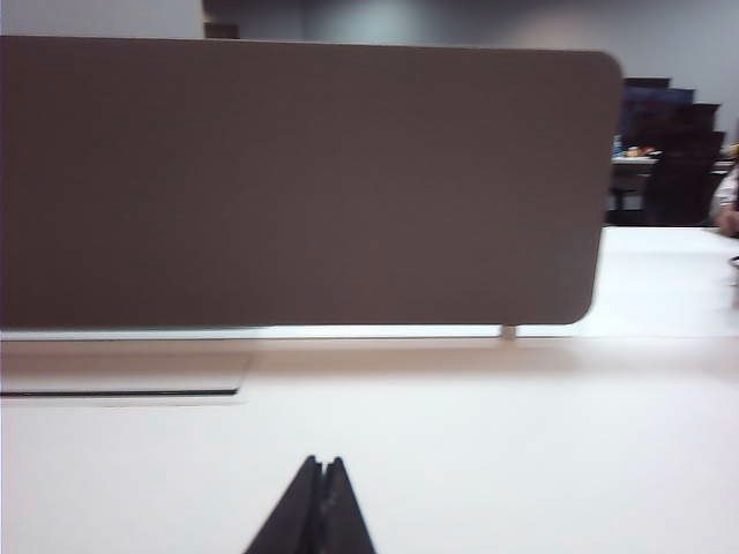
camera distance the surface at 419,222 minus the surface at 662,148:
-2.542 meters
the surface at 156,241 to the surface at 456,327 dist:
0.399 meters
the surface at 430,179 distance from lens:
0.590 meters
